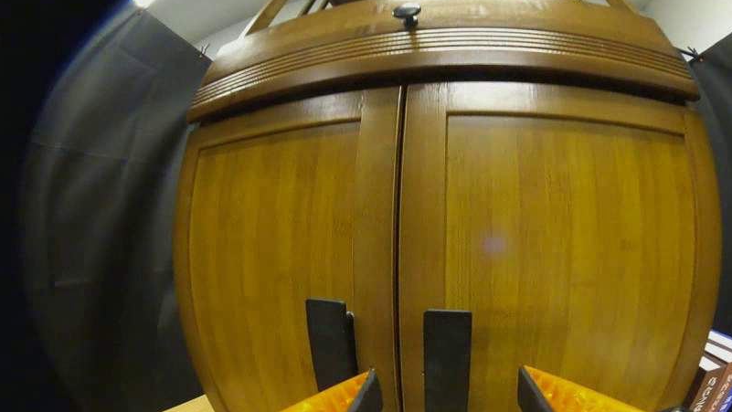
**What's the z-distance of the surface at (x=463, y=38) from the camera?**
8.4 in

**Where along the depth axis is the surface at (x=445, y=175), counting from the camera?**
8.5 in

**Give the depth of the surface at (x=456, y=390) relative to the camera.**
6.7 in

**How far is the surface at (x=629, y=201) from where the picture was taken?**
6.3 in

**Along the viewing direction, how far away is the surface at (x=440, y=158)?**
8.7 in

**does the surface at (x=597, y=36) sit further than 3 in away from the lens
Reply YES or NO.**
YES

**How far is the surface at (x=436, y=193) from where the picture was taken?**
8.6 in

